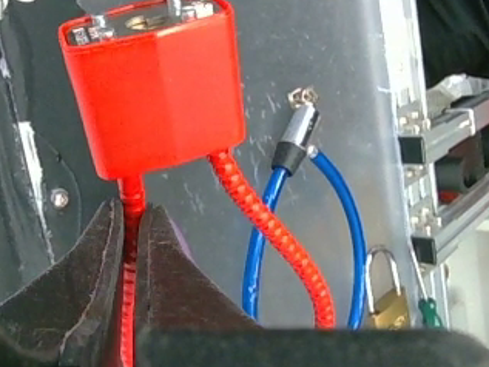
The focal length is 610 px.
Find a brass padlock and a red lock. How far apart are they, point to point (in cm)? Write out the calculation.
Brass padlock: pixel (389, 313), depth ≈ 61.4 cm
Red lock: pixel (151, 67), depth ≈ 11.3 cm
Difference in the image plane ≈ 30.0 cm
Depth difference = 61.4 - 11.3 = 50.1 cm
Straight-line distance = √(difference in the image plane² + depth difference²) = √(30.0² + 50.1²) = 58.4 cm
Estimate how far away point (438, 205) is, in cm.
73.5
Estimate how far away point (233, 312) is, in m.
0.083
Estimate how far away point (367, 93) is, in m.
0.609
